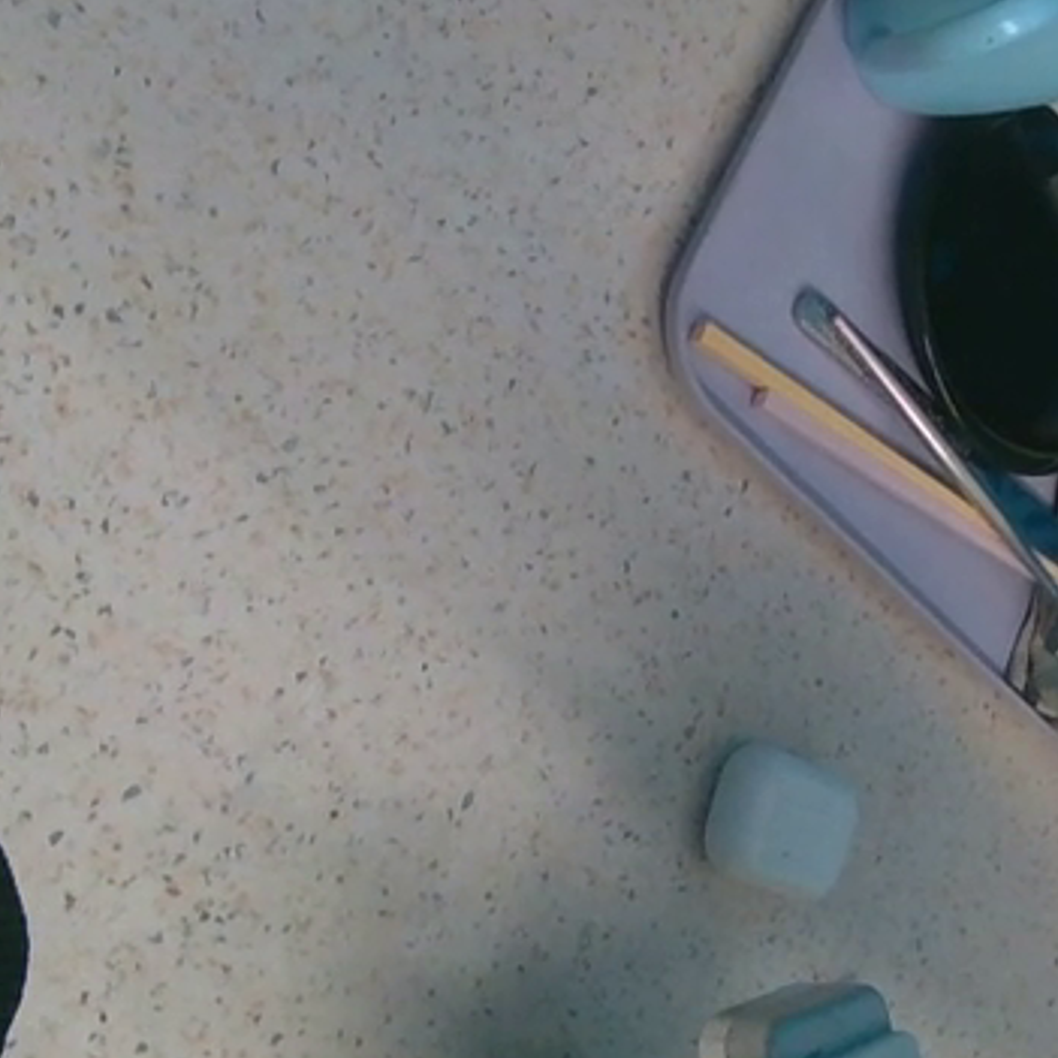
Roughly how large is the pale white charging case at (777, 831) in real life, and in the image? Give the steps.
Physical size ~ 4.4 cm
Opposite edges: (760, 885), (803, 756)
Size in pixels = sqrt((803 - 760)**2 + (885 - 756)**2) = 136 px
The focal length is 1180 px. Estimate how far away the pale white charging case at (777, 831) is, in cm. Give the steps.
Distance = focal length * physical size / size in pixels = 1180 * 4.4 / 136 = 38.2 cm
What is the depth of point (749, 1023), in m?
0.250
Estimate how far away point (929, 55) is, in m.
0.385
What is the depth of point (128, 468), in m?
0.279
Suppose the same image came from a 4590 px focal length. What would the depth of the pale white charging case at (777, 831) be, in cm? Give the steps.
Distance = focal length * physical size / size in pixels = 4590 * 4.4 / 136 = 148.5 cm
